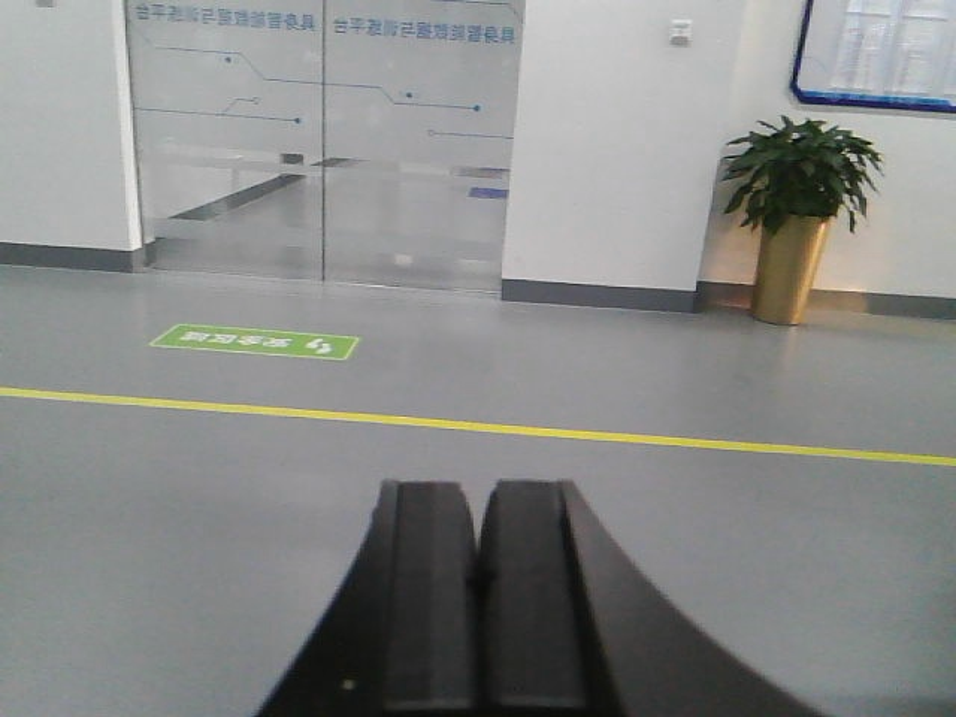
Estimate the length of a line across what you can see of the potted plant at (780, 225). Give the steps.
Physical size ≈ 92.0 cm
Edge pixels: (752, 312), (816, 121)
Size in pixels = √((816 - 752)² + (312 - 121)²) = 201 px
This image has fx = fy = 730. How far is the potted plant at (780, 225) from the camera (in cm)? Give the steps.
Distance = focal length · physical size / size in pixels = 730 · 92.0 / 201 = 334.1 cm
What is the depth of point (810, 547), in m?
1.785
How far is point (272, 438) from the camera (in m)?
2.149
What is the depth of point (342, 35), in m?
3.420
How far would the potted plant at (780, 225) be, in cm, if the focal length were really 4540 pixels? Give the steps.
Distance = focal length · physical size / size in pixels = 4540 · 92.0 / 201 = 2078.0 cm
